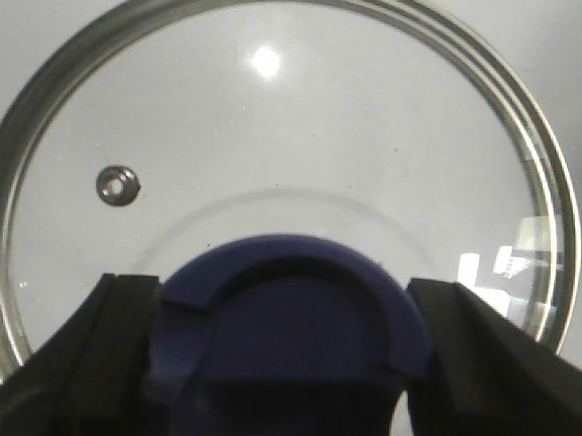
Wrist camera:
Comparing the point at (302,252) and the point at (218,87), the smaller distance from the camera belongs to the point at (302,252).
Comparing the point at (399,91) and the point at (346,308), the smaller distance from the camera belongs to the point at (346,308).
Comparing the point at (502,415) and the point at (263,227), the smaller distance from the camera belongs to the point at (502,415).
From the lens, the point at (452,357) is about 9.0 centimeters away.
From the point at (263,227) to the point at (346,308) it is 14.6 centimeters.
